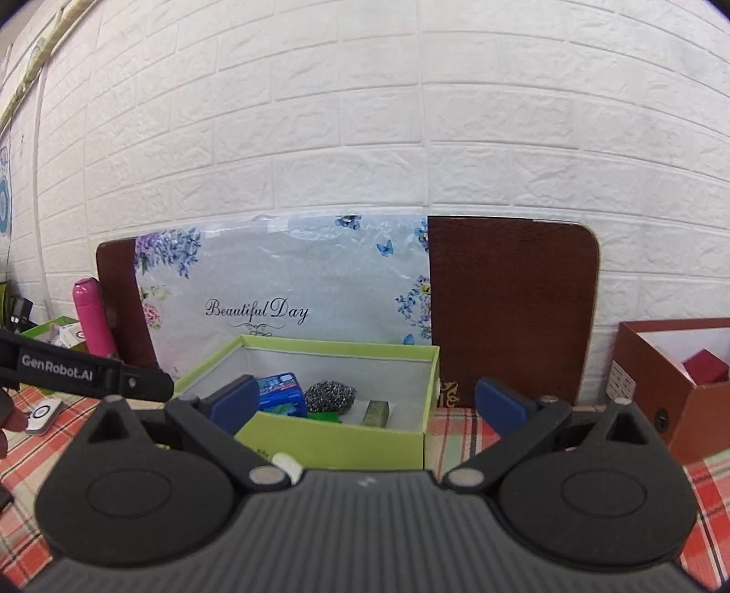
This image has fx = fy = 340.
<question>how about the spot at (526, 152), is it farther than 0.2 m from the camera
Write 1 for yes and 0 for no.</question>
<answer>1</answer>
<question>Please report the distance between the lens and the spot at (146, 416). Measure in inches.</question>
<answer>3.0</answer>
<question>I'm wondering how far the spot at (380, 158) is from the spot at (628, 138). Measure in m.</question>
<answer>0.334</answer>
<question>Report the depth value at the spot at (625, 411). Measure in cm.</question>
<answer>6.9</answer>
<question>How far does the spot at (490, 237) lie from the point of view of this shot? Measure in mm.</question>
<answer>365</answer>
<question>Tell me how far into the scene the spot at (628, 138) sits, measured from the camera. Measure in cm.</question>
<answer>30.3</answer>
